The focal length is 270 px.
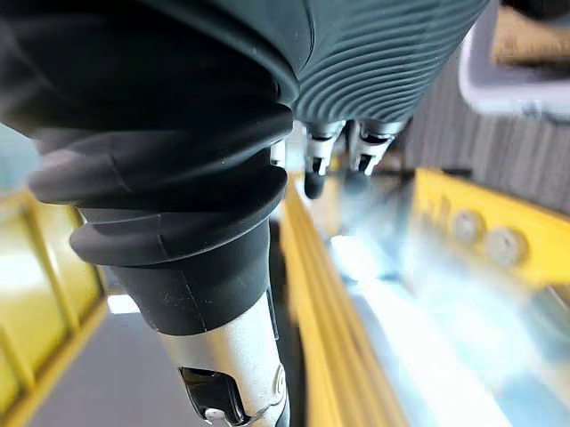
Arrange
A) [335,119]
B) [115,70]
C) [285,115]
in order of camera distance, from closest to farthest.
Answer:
[115,70] → [285,115] → [335,119]

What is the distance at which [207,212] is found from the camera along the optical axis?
61mm

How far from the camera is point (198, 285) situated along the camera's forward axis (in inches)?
2.80

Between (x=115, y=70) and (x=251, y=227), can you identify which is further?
(x=251, y=227)

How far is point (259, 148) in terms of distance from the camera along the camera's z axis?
0.06 metres

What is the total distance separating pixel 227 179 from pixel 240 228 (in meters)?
0.01

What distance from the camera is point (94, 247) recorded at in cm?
6.3

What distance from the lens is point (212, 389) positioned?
0.298 ft

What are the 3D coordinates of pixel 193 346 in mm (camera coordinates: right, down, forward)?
(-26, 38, 83)

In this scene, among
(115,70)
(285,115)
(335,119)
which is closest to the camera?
(115,70)

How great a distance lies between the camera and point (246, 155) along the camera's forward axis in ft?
0.20

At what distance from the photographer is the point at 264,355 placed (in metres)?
0.10

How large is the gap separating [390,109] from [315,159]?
0.207ft

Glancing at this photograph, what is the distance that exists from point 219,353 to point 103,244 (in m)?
0.05

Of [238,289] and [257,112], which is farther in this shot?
[238,289]

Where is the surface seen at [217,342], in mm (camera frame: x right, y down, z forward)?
(-19, 37, 83)

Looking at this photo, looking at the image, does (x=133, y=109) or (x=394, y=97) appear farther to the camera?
(x=394, y=97)

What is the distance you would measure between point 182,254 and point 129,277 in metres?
0.02

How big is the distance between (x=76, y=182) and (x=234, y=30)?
42 millimetres

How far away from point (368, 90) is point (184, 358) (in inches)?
3.81

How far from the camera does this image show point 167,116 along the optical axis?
50 millimetres

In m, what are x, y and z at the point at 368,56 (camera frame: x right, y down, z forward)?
(0.021, -0.039, 0.062)

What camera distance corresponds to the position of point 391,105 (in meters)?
0.08
